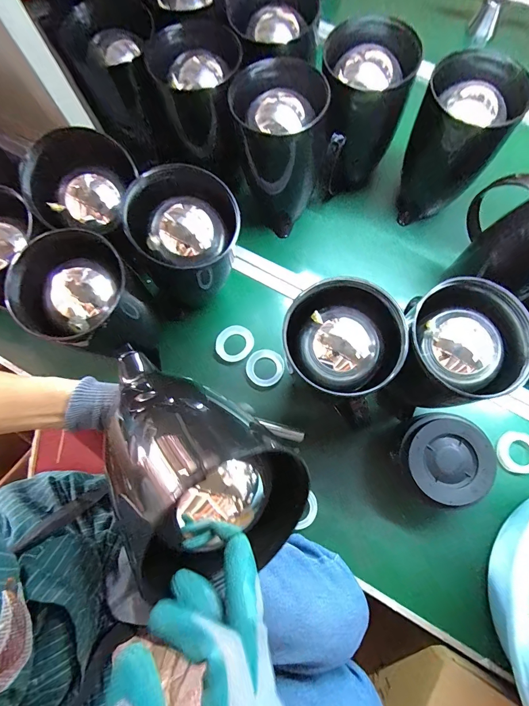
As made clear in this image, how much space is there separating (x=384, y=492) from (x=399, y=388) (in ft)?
0.521

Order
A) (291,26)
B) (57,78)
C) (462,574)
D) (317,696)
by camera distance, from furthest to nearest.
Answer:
(291,26)
(57,78)
(462,574)
(317,696)

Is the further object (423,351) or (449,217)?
(449,217)

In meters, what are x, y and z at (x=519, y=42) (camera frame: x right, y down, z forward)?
(0.540, -0.646, 0.715)

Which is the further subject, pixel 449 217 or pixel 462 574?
pixel 449 217

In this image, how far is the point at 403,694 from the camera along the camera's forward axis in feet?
1.327

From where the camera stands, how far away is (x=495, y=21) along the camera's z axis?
2.286 ft

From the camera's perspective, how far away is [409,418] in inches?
19.00

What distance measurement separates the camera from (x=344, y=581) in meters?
0.351

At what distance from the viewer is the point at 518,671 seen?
0.941 feet

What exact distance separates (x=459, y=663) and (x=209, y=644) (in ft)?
1.375

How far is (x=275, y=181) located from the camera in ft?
1.829

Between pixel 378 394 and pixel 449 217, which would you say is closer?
pixel 378 394

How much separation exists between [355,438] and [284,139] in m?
0.442

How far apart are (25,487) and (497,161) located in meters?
0.888

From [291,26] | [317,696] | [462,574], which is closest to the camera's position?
[317,696]

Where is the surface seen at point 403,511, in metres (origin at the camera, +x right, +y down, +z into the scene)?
(0.206, 0.235, 0.450)

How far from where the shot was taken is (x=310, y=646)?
1.011 feet

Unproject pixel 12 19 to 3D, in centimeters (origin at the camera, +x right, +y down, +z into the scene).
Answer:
(-25.2, -33.3, 37.5)

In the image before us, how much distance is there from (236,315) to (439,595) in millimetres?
530

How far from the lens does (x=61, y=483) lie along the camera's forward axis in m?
0.456

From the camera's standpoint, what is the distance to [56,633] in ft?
1.052

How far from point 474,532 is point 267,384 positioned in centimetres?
36.4
